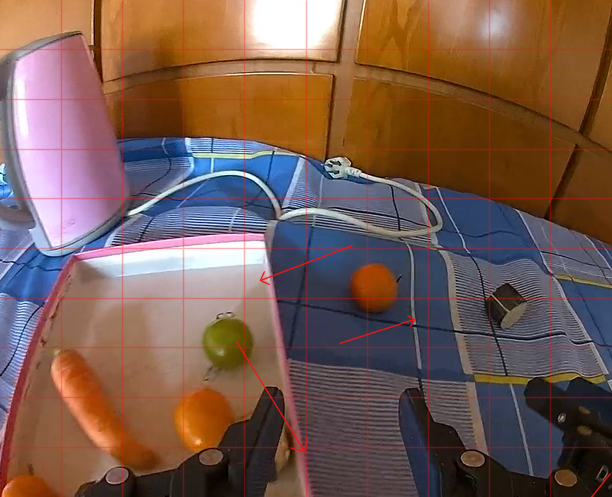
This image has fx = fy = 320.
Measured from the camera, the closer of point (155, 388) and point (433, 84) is point (155, 388).
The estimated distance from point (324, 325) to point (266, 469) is 16.2 centimetres.
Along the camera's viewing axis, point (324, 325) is 23.7 centimetres out.
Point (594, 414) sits 8.5 centimetres from the camera.
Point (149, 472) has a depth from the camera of 13.3 centimetres.
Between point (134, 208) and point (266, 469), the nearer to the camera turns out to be point (266, 469).
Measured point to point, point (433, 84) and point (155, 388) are 45.5 centimetres apart.
